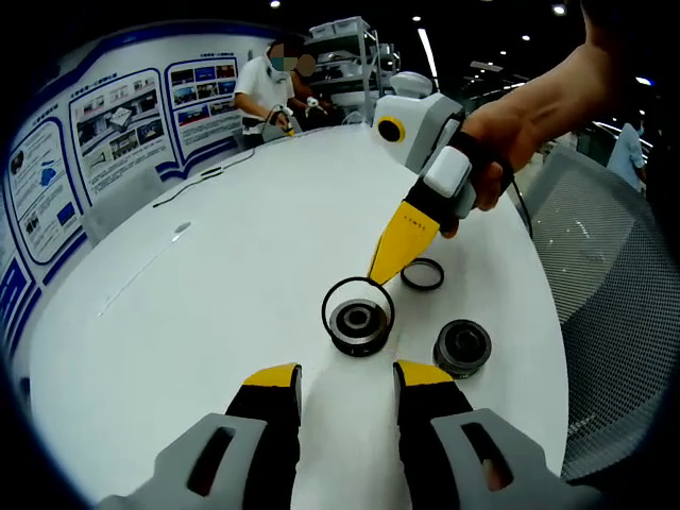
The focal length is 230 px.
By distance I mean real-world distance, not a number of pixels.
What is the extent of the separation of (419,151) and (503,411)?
0.217 m

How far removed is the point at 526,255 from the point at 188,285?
1.400 feet

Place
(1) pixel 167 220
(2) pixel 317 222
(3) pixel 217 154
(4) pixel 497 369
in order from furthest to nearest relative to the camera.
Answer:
1. (3) pixel 217 154
2. (1) pixel 167 220
3. (2) pixel 317 222
4. (4) pixel 497 369

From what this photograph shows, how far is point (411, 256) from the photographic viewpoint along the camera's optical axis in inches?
4.83

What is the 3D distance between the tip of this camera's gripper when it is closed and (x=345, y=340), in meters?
0.031

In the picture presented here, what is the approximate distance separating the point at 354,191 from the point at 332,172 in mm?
143

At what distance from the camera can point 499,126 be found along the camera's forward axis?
5.18 inches

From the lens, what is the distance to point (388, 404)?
123 mm

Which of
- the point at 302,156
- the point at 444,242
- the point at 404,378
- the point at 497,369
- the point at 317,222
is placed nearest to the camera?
the point at 404,378

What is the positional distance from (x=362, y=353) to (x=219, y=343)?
0.412ft

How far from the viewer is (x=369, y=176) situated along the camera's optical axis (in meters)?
0.448

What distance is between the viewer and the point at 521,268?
20.0 centimetres

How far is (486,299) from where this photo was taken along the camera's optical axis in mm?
178

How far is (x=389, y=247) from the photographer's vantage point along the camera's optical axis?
0.125 m

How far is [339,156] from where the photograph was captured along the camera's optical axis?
0.622 metres

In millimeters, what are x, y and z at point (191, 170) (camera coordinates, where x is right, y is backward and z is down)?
(-1535, -1759, -905)

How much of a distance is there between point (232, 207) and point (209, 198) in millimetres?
156

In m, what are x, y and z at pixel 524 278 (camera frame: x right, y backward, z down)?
(0.197, -0.187, 0.020)

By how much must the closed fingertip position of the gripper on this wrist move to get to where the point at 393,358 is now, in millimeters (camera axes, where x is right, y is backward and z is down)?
(32, -34, 13)

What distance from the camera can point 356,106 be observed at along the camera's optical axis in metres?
2.256

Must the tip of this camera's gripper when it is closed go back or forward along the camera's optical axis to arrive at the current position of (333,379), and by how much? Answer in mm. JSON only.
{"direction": "forward", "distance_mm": 26}

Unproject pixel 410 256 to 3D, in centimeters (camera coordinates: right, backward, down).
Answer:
(3.7, -12.3, -0.2)

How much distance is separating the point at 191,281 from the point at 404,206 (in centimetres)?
26.4

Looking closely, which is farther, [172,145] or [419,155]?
[172,145]

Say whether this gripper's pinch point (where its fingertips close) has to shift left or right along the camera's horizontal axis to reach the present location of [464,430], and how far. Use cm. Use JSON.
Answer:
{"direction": "right", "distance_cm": 3.5}

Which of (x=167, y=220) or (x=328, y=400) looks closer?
(x=328, y=400)
